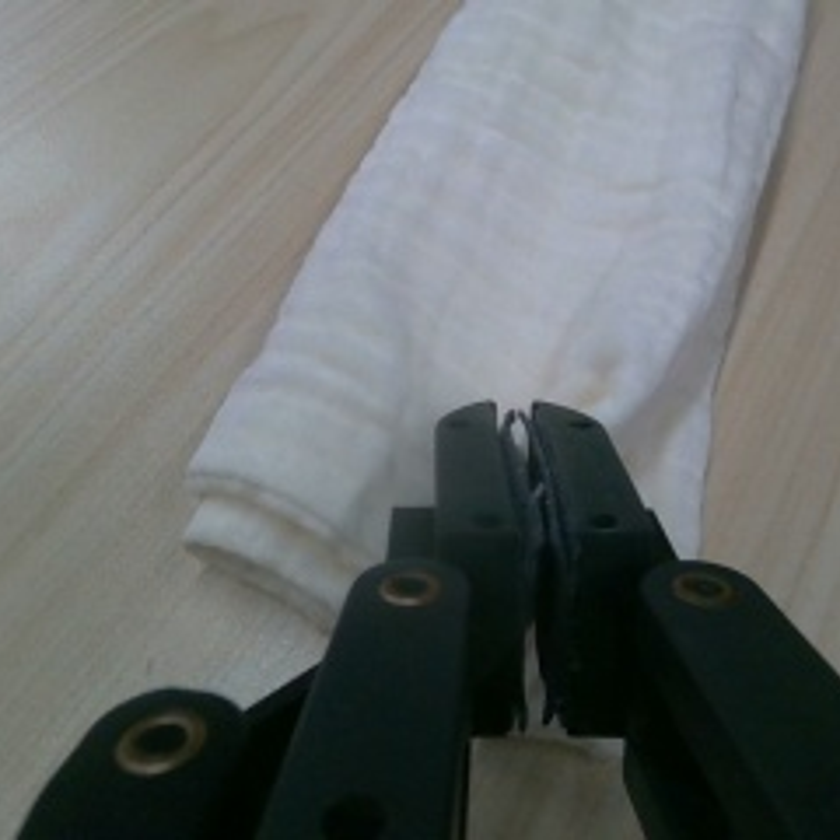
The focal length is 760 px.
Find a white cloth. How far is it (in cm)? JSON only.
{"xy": [519, 271], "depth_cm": 13.5}
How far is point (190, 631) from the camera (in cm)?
11.5
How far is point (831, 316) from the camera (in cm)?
14.2
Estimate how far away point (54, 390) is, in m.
0.14
